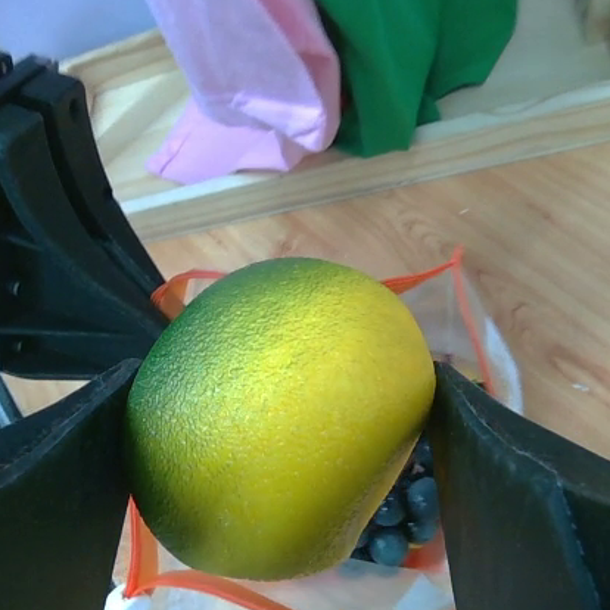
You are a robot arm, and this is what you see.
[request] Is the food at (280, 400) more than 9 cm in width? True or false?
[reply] false
